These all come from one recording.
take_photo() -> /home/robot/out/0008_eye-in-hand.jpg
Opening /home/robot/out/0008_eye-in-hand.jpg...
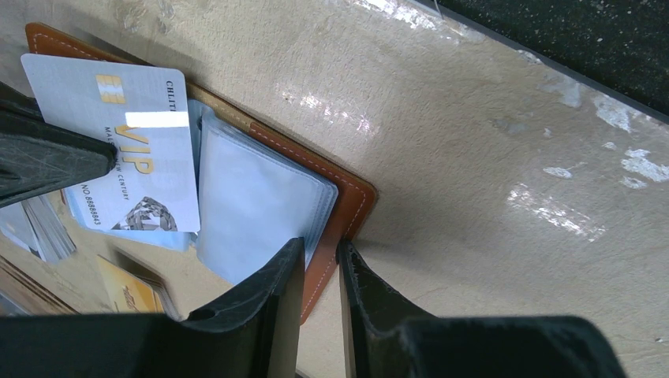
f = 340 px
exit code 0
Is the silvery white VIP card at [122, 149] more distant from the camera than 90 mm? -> Yes.
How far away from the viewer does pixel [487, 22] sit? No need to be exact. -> About 105 mm.
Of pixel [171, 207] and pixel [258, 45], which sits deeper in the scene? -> Pixel [171, 207].
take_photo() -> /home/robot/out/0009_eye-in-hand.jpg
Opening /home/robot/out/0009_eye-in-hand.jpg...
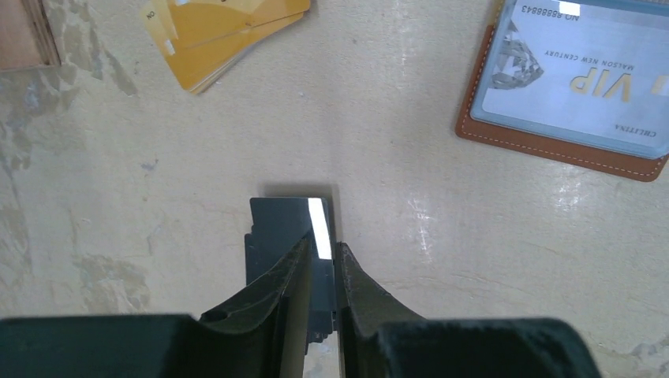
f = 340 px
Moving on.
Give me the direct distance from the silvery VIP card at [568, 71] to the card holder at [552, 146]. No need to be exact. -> About 38 mm.
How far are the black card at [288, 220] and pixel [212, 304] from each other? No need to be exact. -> About 123 mm.
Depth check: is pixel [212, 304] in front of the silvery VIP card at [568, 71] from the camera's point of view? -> No.
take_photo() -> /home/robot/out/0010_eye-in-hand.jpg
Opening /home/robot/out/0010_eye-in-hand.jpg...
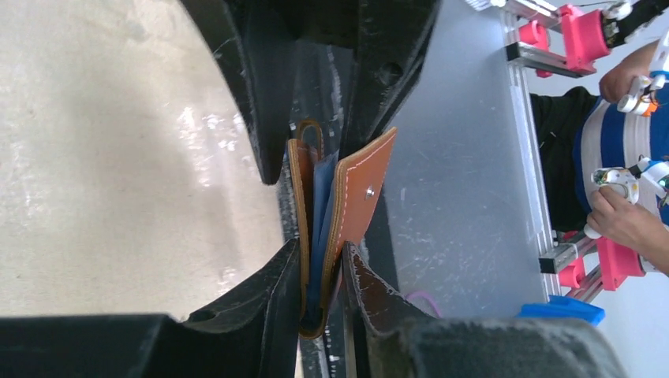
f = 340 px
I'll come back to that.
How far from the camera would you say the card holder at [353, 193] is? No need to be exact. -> About 129 mm.
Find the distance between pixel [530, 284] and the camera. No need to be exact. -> About 615 mm.
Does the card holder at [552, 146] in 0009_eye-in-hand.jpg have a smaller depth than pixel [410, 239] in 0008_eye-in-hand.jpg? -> No.
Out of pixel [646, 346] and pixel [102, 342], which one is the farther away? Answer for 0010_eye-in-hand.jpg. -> Pixel [646, 346].
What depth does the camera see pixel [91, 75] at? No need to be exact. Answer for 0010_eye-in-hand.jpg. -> About 241 mm.
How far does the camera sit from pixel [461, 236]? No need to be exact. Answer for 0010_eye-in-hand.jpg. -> About 495 mm.
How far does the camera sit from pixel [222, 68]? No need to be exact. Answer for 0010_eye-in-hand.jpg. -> About 137 mm.
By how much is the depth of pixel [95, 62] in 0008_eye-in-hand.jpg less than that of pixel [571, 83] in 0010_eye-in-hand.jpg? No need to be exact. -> 855 mm.
